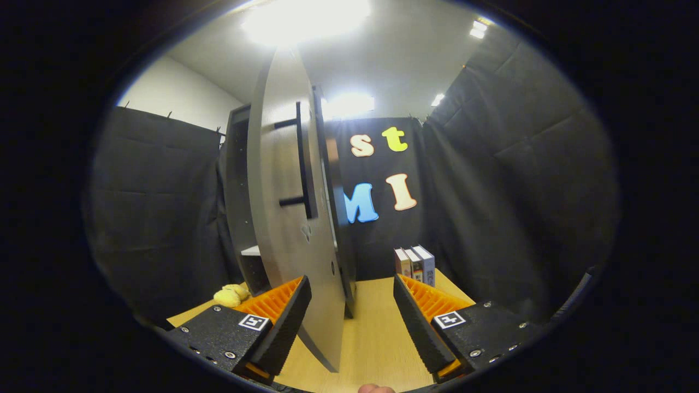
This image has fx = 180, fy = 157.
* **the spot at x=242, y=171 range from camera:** 23 inches
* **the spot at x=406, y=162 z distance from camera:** 46 inches
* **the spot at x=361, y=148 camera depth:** 49 inches
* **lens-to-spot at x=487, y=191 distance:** 29 inches
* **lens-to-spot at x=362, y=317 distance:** 19 inches
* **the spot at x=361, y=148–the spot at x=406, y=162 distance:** 13 inches
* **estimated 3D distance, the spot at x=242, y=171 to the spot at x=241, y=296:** 25 inches
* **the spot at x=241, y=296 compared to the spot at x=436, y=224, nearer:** the spot at x=241, y=296
